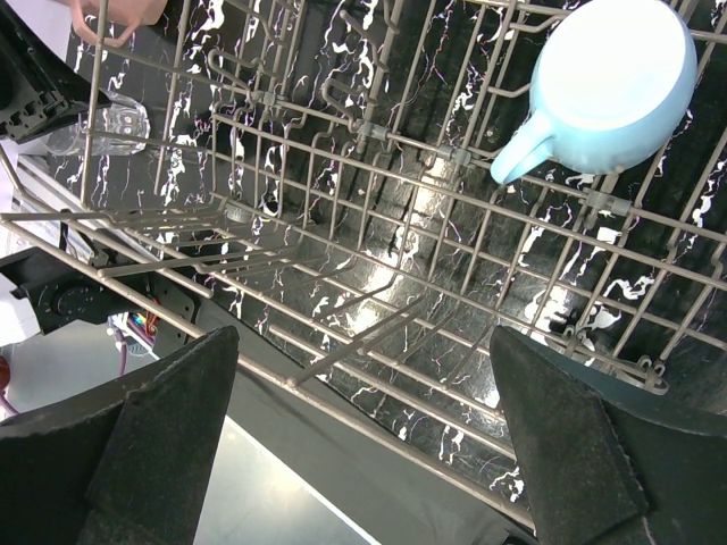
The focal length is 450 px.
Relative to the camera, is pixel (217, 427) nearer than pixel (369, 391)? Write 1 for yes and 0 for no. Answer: 1
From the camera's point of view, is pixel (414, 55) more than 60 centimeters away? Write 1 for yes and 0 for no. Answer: 0
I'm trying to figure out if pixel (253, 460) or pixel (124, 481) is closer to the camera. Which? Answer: Pixel (124, 481)
